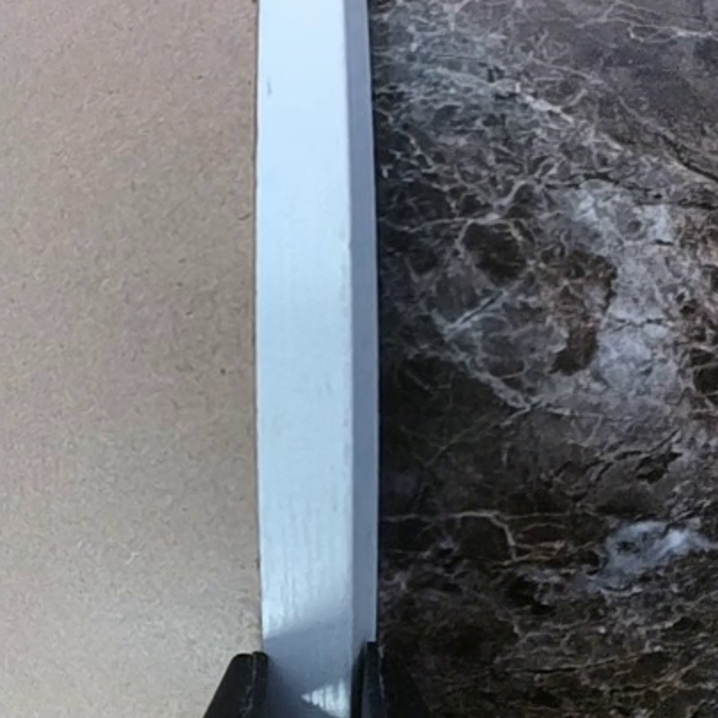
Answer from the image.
Measured from the fingertips, the cardboard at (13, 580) is 72 mm away.
